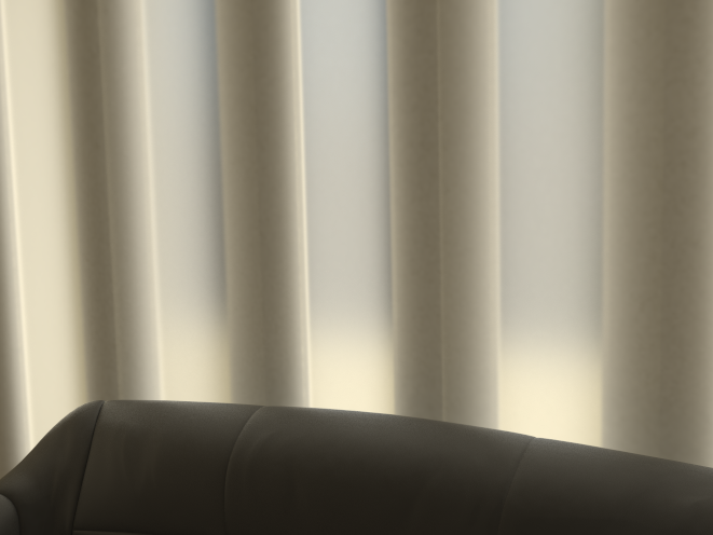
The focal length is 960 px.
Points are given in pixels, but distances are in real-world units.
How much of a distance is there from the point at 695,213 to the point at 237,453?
1.23 metres

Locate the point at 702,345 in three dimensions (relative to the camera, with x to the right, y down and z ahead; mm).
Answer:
(793, 179, 2210)

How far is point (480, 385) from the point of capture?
8.09 feet

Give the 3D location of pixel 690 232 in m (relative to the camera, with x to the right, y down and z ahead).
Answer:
(0.76, -0.08, 2.19)

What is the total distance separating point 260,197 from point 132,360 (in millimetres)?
707

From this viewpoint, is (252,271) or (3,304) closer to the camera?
(252,271)

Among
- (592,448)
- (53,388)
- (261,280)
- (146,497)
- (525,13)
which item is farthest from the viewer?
(53,388)

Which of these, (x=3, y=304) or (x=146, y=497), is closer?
(x=146, y=497)

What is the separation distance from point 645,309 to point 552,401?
0.33 metres

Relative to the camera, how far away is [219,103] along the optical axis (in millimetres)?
2715

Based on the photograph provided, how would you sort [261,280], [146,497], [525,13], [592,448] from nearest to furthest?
[592,448] < [525,13] < [146,497] < [261,280]

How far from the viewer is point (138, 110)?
285cm

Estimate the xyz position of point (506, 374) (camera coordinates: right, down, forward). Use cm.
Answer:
(38, 27, 243)

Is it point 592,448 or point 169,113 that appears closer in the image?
point 592,448

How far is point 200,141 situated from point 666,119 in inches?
50.8

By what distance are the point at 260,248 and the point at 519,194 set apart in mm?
770

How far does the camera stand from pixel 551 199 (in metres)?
2.33

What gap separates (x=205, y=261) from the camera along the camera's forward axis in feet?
9.20

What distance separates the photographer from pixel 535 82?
7.58ft

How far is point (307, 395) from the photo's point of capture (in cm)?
270

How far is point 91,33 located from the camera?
9.49 ft

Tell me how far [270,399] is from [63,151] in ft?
3.40

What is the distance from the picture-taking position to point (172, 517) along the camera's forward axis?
2420mm
